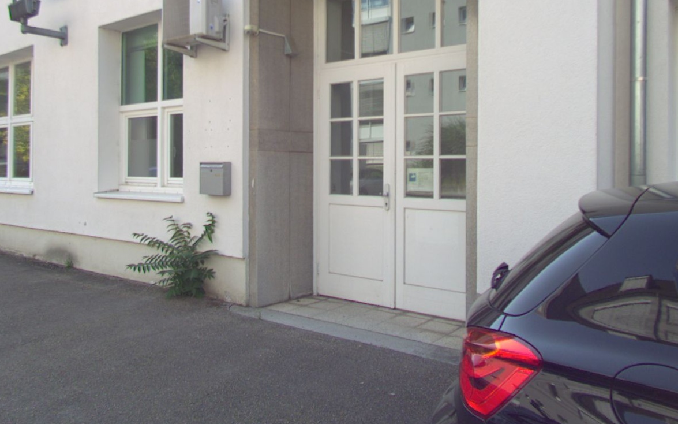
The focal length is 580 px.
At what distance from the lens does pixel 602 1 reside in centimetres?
361

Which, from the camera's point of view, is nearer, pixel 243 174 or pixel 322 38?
pixel 243 174

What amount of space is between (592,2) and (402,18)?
2052mm

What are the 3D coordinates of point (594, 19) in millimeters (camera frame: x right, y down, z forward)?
(1593, -1178, 3665)

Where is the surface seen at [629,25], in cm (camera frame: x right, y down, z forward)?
(200, -126, 407)

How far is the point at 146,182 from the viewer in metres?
7.11

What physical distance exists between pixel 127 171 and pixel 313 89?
9.69ft

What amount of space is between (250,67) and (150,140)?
2.81 meters

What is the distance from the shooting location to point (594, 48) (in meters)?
3.66

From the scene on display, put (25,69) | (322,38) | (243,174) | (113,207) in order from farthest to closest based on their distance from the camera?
(25,69)
(113,207)
(322,38)
(243,174)

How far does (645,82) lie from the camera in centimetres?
393

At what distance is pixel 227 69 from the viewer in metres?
5.57

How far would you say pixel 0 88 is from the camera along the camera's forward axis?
11221mm

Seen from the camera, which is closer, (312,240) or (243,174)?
(243,174)

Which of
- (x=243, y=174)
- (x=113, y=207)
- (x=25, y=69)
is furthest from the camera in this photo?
(x=25, y=69)

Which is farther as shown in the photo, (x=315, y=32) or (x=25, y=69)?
(x=25, y=69)

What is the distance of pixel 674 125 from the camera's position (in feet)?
13.0

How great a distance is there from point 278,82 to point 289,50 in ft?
1.11

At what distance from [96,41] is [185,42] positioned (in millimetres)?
2077

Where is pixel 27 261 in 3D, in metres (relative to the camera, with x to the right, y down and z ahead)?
(-4.55, 0.71, 8.17)

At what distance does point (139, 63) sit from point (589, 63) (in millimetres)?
5874

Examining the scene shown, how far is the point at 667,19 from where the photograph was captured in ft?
12.8

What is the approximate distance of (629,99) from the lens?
4.10 meters
